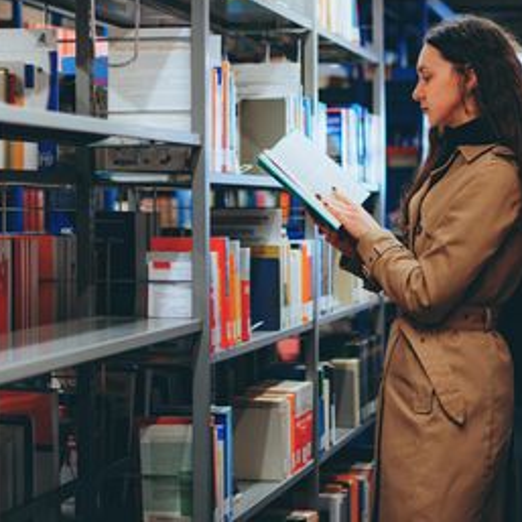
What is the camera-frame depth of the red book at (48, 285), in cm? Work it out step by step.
Edge pixels: (46, 235), (48, 323)
Actual span parallel to the image plane ≈ 23.7 cm
Apparent span = √((48 − 46)² + (323 − 235)²) = 88 px
Focal length ≈ 1220 px
Depth = focal length × actual span / apparent span = 1220 × 23.7 / 88 = 328.6 cm
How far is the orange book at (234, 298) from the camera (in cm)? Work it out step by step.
Edge pixels: (233, 240), (236, 343)
Actual span parallel to the image plane ≈ 30.3 cm
Apparent span = √((236 − 233)² + (343 − 240)²) = 103 px
Depth = focal length × actual span / apparent span = 1220 × 30.3 / 103 = 358.9 cm
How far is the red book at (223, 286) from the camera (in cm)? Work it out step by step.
Edge pixels: (219, 236), (228, 347)
Actual span parallel to the image plane ≈ 31.2 cm
Apparent span = √((228 − 219)² + (347 − 236)²) = 111 px
Depth = focal length × actual span / apparent span = 1220 × 31.2 / 111 = 342.9 cm
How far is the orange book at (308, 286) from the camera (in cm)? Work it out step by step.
Edge pixels: (308, 241), (307, 322)
Actual span parallel to the image plane ≈ 28.3 cm
Apparent span = √((308 − 307)² + (322 − 241)²) = 81 px
Depth = focal length × actual span / apparent span = 1220 × 28.3 / 81 = 426.2 cm
